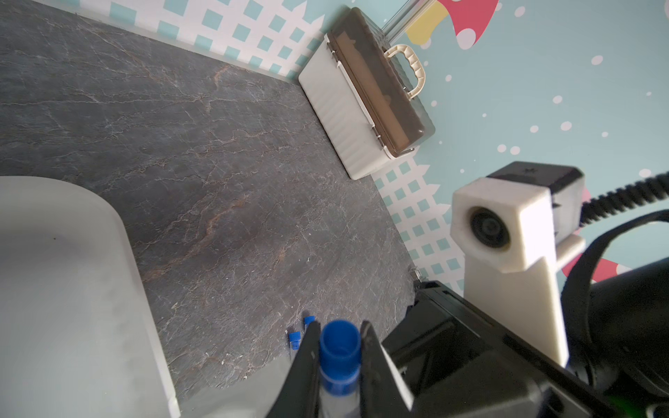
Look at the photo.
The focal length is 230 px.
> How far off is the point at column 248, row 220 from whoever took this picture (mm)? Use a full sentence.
The estimated depth of the point at column 248, row 220 from the camera is 356 mm.
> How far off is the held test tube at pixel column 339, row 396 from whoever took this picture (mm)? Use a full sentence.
The estimated depth of the held test tube at pixel column 339, row 396 from the camera is 78 mm.
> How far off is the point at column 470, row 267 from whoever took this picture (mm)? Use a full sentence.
The estimated depth of the point at column 470, row 267 from the camera is 134 mm.
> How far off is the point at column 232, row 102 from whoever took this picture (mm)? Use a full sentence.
The estimated depth of the point at column 232, row 102 from the camera is 431 mm.
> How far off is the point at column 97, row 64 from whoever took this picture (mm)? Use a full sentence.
The estimated depth of the point at column 97, row 64 from the camera is 291 mm.
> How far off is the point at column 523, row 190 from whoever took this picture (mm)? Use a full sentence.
The estimated depth of the point at column 523, row 190 from the camera is 95 mm.
